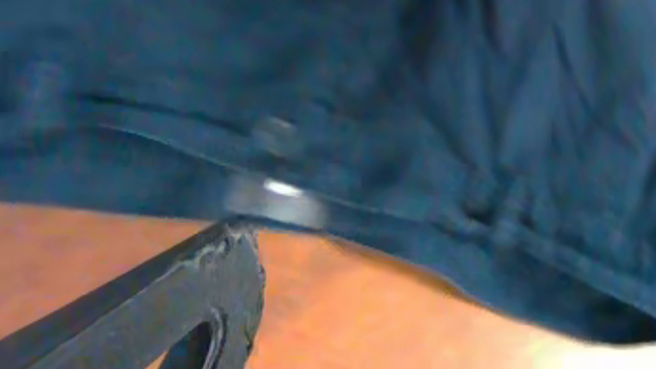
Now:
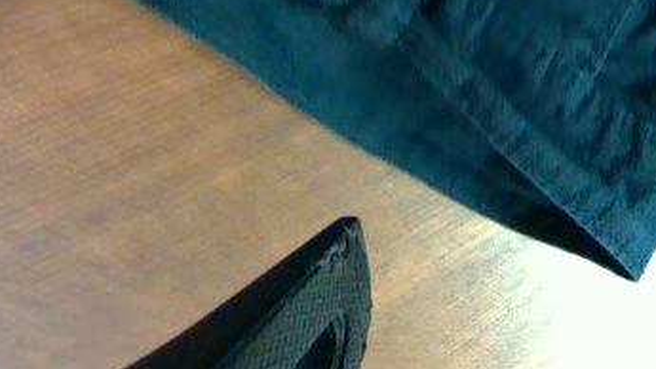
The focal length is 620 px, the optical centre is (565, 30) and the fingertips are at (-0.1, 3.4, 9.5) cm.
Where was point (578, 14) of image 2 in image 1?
[601, 199]
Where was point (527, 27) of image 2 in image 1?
[575, 214]
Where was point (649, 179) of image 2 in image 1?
out of view
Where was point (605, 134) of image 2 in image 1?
[639, 258]
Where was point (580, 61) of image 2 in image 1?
[611, 224]
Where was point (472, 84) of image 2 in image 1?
[558, 251]
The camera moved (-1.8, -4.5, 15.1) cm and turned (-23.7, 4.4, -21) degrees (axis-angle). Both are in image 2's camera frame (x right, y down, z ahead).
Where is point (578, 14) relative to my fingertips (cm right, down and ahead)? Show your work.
Match in image 1: (601, 199)
Lens distortion: small
Without the rotation = (601, 199) rotated by (23.7, -4.4, 21) degrees = (538, -64)
Disparity in y = -64 - 14 = -78 px
Pixels from centre = -64 - 30 = -94 px
Depth = (focal length × move down - pixels from centre × move ahead) / disparity = (620 × (-4.5) - (-94) × 15.1) / (-78) = (-2790 - (-1419.4)) / (-78) = -1370.6 / (-78) = 17.6 cm
Right of the camera = (x - centre x) × depth / focal length = (578 - 565) × 17.6 / 620 = 0.4 cm
Down from the camera = (y - centre y) × depth / focal length = (14 - 30) × 17.6 / 620 = -0.5 cm
From the fingertips = (right, down, depth) - fingertips = (0.4, -0.5, 17.6) - (-0.1, 3.4, 9.5) = (0.5, -3.9, 8.1) cm
Between the fingers? no
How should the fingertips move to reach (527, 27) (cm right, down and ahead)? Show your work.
Match in image 1: (575, 214)
Lens distortion: small
Without the rotation = (575, 214) rotated by (23.7, -4.4, 21) degrees = (510, -59)
Disparity in y = -59 - 27 = -86 px
Pixels from centre = -59 - 30 = -89 px
Depth = (focal length × move down - pixels from centre × move ahead) / disparity = (620 × (-4.5) - (-89) × 15.1) / (-86) = (-2790 - (-1343.9)) / (-86) = -1446.1 / (-86) = 16.8 cm
Right of the camera = (x - centre x) × depth / focal length = (527 - 565) × 16.8 / 620 = -1.0 cm
Down from the camera = (y - centre y) × depth / focal length = (27 - 30) × 16.8 / 620 = -0.1 cm
From the fingertips = (right, down, depth) - fingertips = (-1.0, -0.1, 16.8) - (-0.1, 3.4, 9.5) = (-0.9, -3.5, 7.3) cm
Between the fingers? no
